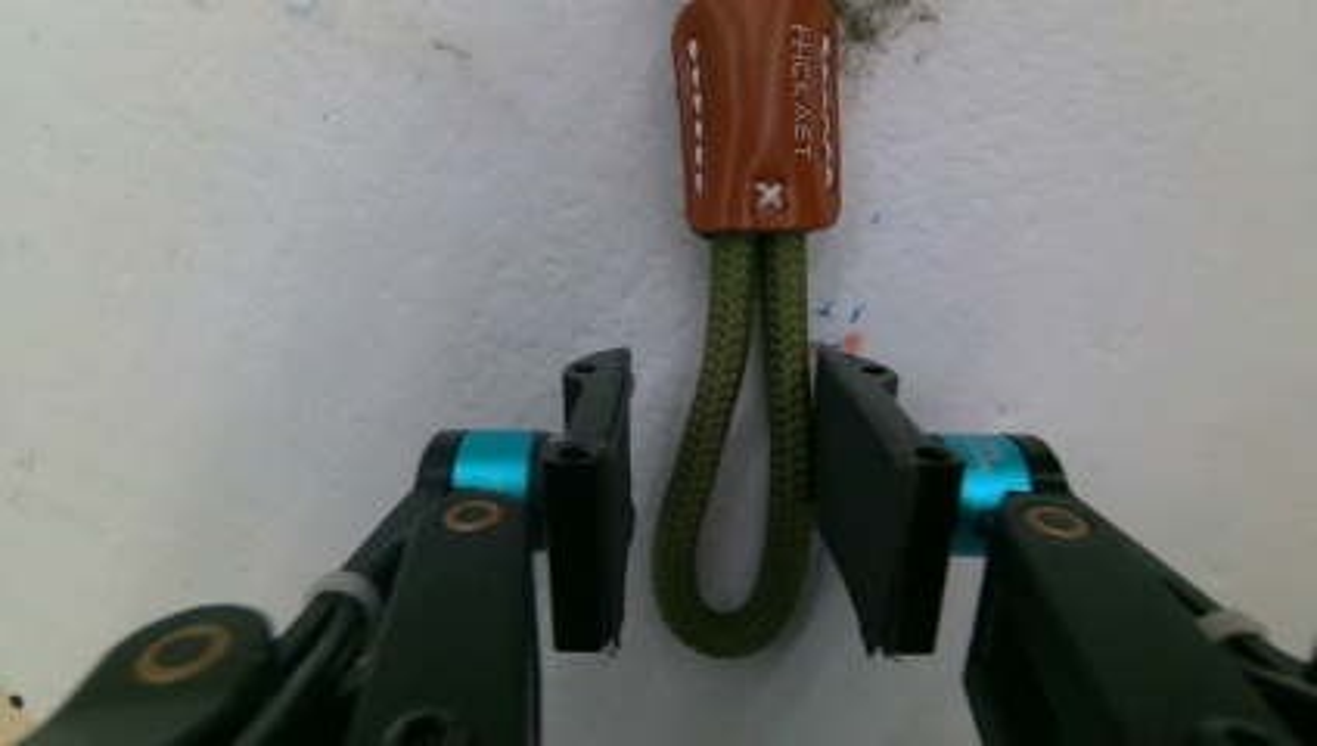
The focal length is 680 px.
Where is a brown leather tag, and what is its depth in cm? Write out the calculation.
Position in the image: (753, 45)
Edge pixels: (683, 117), (838, 114)
Size in pixels = sqrt((838 - 683)**2 + (117 - 114)**2) = 155 px
Actual size ~ 2.3 cm
Depth = focal length * actual size / size in pixels = 680 * 2.3 / 155 = 10.1 cm
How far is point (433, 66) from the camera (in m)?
0.11
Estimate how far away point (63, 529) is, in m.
0.13
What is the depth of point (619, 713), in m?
0.12
